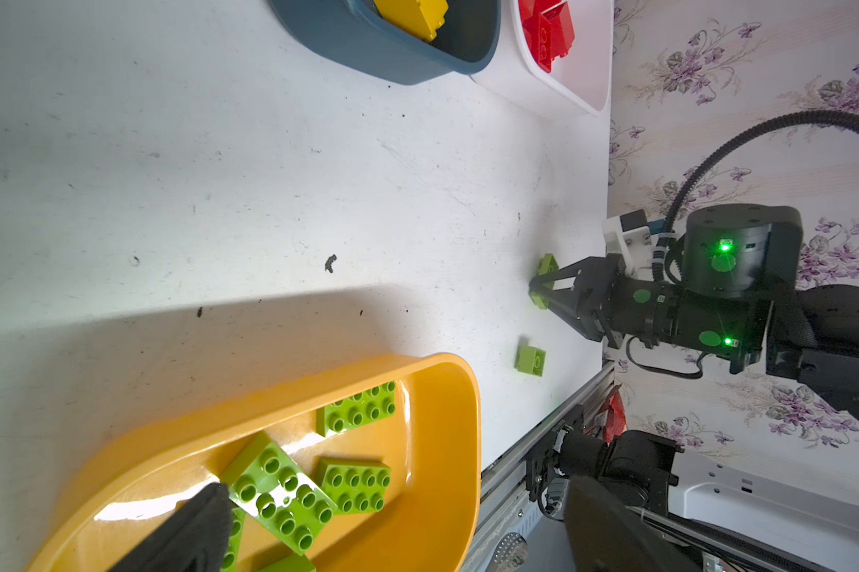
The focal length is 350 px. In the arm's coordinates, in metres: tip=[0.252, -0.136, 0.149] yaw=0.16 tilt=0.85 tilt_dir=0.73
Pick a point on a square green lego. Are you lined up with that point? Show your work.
Square green lego: at (529, 361)
Where the gripper would land if it went straight down: (281, 419)
Offset right in the image ≈ 0.339 m
Offset up in the image ≈ -0.035 m, after correcting for the viewing angle (in raw pixels, the point is above the landing spot)
Image right, in the arm's axes = (cos(yaw), sin(yaw)) = (cos(0.16), sin(0.16)) = (0.987, 0.159)
Image up, in the arm's axes = (-sin(yaw), cos(yaw)) = (-0.159, 0.987)
Move = offset right * image right + offset up * image up = 0.339 * (0.987, 0.159) + (-0.035) * (-0.159, 0.987) = (0.340, 0.019) m
New position = tip + move = (0.252, -0.136) + (0.340, 0.019) = (0.592, -0.117) m
Length of the move = sqrt(0.340^2 + 0.019^2) = 0.341 m
Lined up (within 0.02 m)? 0.341 >= 0.02, so no
